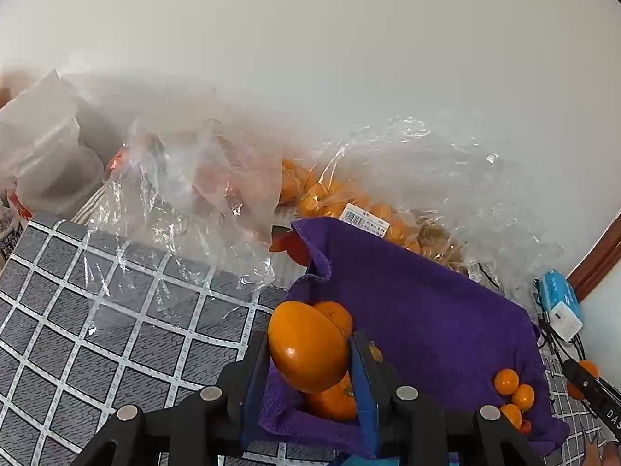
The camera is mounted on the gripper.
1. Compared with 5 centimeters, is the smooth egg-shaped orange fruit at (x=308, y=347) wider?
no
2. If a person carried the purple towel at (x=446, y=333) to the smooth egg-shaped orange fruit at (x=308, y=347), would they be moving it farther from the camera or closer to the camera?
closer
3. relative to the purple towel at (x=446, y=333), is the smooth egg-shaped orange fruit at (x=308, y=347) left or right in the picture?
left
